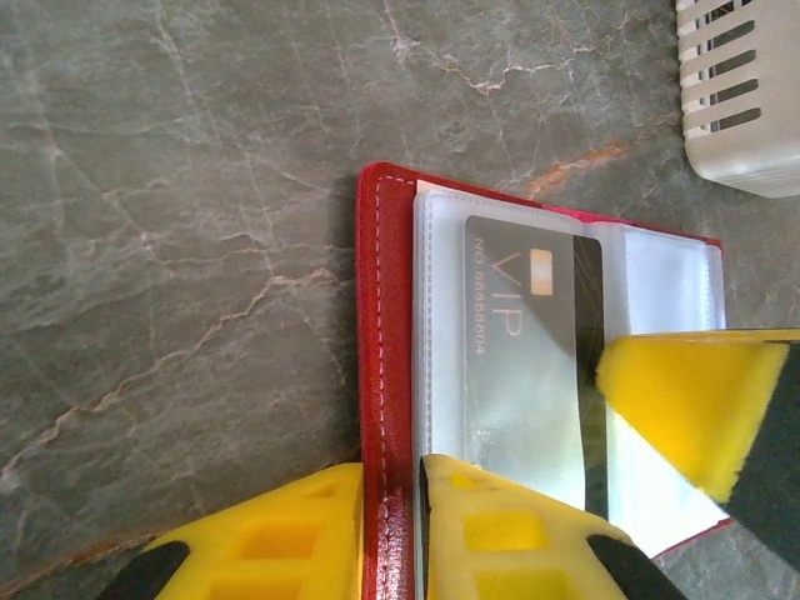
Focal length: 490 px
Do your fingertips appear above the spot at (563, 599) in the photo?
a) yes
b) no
a
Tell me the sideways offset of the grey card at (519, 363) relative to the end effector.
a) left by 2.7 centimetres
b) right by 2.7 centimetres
b
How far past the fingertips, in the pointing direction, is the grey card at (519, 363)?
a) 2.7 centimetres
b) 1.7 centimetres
a
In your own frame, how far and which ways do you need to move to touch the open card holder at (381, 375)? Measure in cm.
left by 0.4 centimetres, up by 1.7 centimetres, forward by 1.1 centimetres
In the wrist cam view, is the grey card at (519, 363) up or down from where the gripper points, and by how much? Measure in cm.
up by 1.0 centimetres
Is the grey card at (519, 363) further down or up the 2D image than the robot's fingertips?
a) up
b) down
a
